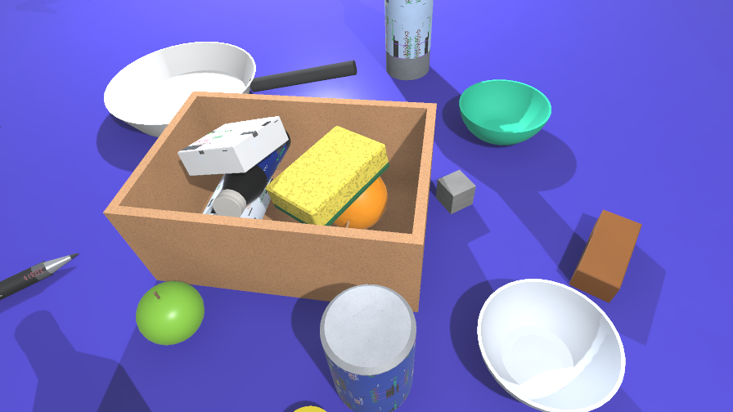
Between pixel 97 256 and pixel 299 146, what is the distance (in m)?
0.280

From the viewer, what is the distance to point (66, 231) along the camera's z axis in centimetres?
54.8

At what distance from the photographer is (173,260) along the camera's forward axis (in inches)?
17.68

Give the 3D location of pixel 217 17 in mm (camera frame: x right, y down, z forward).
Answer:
(-328, -414, 937)

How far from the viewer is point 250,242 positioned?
39.8 cm

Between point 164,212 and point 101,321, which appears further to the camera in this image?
point 101,321

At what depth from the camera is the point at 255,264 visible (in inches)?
16.83

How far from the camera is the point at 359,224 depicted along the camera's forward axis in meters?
0.482

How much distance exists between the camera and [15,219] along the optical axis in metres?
0.567

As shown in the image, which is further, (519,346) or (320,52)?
(320,52)

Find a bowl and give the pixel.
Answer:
[550, 347]

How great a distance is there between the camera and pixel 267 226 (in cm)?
38.0

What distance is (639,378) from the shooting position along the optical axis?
1.286 ft

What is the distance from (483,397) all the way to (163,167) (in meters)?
0.403

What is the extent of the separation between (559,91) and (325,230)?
511 millimetres

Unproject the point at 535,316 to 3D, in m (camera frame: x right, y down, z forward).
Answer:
(0.168, 0.110, 0.425)

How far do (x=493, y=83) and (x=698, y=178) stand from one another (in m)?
0.293

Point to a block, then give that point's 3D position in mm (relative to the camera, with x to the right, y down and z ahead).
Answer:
[606, 256], at (250, 52, 444)

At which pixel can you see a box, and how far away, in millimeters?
(234, 147), 405 millimeters

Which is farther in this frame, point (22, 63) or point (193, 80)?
point (22, 63)
